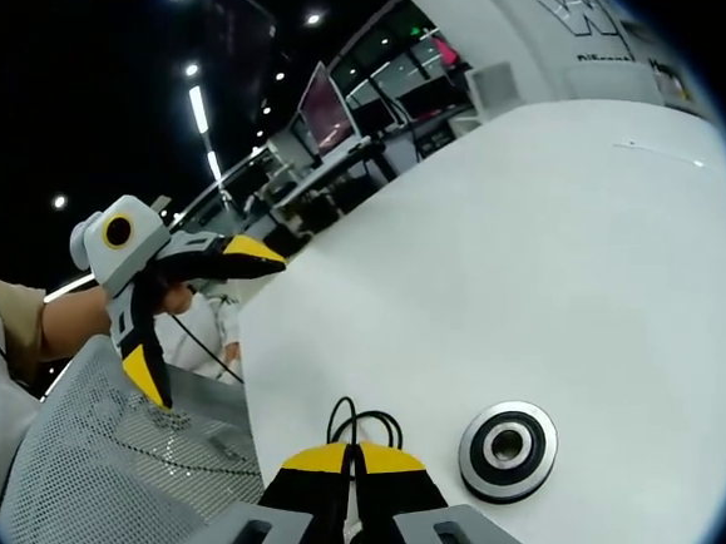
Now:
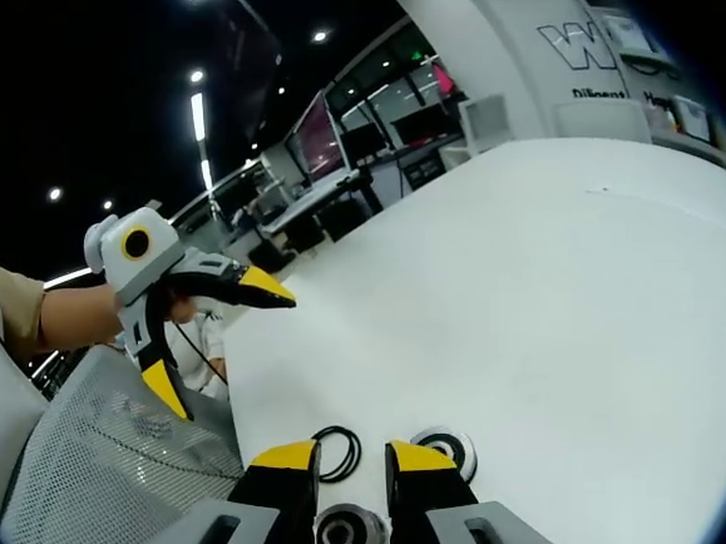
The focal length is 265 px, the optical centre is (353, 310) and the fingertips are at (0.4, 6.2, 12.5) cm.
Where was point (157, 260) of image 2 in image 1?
[141, 246]
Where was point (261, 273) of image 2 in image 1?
[248, 240]
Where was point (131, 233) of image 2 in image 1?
[111, 221]
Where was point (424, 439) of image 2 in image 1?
[489, 420]
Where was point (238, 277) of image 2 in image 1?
[223, 247]
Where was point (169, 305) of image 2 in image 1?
[162, 294]
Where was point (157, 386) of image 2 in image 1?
[135, 373]
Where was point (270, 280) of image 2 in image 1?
[256, 244]
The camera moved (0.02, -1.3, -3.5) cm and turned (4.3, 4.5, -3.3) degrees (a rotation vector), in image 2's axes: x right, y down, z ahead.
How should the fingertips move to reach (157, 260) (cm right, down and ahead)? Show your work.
In image 1: (141, 246)
Lens distortion: too large to triangulate
Estimated depth ≈ 18.1 cm
Right of the camera ≈ -17.0 cm
Down from the camera ≈ -4.3 cm
From the fingertips = (right, down, depth) − fingertips = (-17.0, -4.3, 18.1) − (0.4, 6.2, 12.5) = (-17.4, -10.5, 5.6) cm
Would the fingertips close on that exact spot? no
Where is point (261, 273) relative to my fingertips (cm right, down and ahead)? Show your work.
In image 1: (248, 240)
Lens distortion: too large to triangulate
Estimated depth ≈ 19.5 cm
Right of the camera ≈ -7.1 cm
Down from the camera ≈ -2.8 cm
From the fingertips = (right, down, depth) − fingertips = (-7.1, -2.8, 19.5) − (0.4, 6.2, 12.5) = (-7.5, -9.0, 7.0) cm
Would the fingertips close on that exact spot? no
